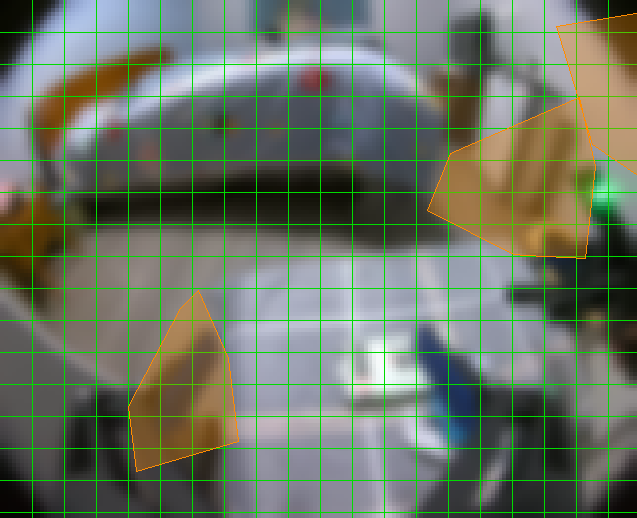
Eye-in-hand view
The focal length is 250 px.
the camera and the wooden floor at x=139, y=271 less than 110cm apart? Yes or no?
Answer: Yes.
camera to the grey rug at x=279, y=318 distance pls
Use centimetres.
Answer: ~31.1cm.
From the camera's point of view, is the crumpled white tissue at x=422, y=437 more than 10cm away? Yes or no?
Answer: Yes.
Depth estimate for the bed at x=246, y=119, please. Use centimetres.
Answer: ~59.5cm.
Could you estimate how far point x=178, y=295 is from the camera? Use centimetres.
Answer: ~62.9cm.
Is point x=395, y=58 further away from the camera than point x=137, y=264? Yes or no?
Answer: Yes.
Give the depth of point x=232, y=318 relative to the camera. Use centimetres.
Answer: ~31.7cm.
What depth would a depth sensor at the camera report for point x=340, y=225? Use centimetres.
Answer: ~78.7cm.
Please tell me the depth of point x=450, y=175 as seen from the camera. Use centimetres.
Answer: ~102.4cm.
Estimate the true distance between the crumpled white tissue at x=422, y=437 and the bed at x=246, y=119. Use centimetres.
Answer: ~78.3cm.
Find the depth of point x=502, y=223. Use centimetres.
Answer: ~77.8cm.
